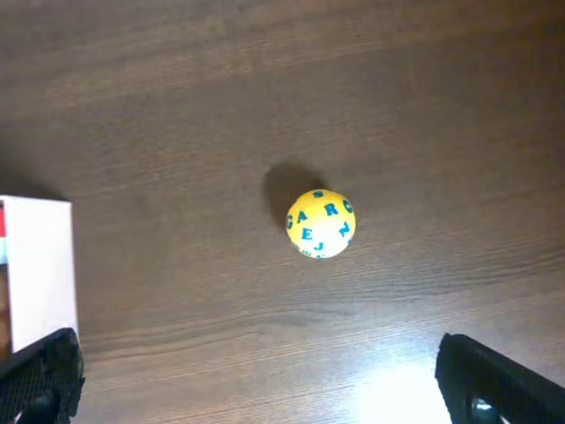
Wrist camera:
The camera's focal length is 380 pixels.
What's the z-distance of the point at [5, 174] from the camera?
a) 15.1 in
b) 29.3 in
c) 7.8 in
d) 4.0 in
a)
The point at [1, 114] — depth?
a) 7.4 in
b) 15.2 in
b)
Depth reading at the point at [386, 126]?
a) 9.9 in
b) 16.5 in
b)
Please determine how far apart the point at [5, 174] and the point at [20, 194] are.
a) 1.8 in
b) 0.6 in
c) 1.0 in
c)
